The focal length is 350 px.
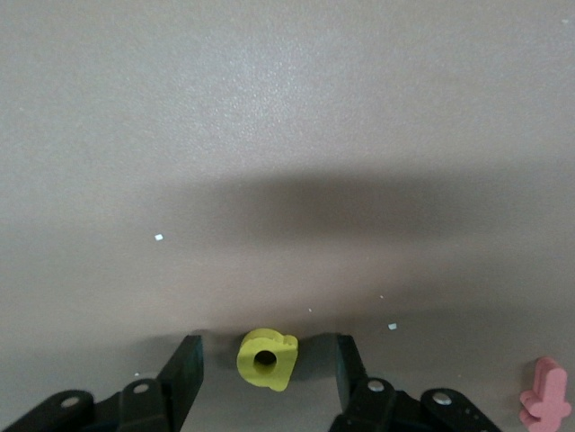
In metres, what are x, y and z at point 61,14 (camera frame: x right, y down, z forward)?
(-0.089, -0.080, 0.135)

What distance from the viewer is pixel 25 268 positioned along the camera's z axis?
0.155 metres

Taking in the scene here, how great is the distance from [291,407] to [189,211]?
0.335 ft

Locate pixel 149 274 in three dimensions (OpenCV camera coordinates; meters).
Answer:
(-0.062, 0.024, 0.153)

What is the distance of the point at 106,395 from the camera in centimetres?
16.5

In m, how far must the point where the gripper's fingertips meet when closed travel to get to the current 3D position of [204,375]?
0.032

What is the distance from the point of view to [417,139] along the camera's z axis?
13.8cm

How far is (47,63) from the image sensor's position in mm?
139

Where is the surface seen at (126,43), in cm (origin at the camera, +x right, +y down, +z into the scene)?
(-6.5, -6.9, 13.6)

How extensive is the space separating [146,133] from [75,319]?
3.61 inches

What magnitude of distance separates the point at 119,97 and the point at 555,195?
7.15 inches

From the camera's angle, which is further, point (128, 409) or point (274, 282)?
point (274, 282)

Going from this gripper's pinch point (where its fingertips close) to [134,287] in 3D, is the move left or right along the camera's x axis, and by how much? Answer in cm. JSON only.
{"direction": "left", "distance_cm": 5.9}

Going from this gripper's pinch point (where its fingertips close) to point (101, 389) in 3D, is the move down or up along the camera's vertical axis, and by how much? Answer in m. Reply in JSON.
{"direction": "down", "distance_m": 0.018}

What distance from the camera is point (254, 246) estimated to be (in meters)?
0.149

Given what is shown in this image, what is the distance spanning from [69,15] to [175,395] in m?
0.150

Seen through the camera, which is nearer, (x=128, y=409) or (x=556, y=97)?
(x=128, y=409)

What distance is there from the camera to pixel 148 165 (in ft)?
0.473

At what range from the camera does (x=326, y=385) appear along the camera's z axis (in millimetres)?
160

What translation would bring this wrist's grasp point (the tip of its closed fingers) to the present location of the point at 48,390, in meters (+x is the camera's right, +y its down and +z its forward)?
(-0.106, 0.019, 0.001)

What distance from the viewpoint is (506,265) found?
0.481 ft

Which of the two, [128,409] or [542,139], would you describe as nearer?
[128,409]

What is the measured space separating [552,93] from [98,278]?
0.203 meters

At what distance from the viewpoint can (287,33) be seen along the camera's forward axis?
0.133 meters

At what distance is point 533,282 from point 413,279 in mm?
51
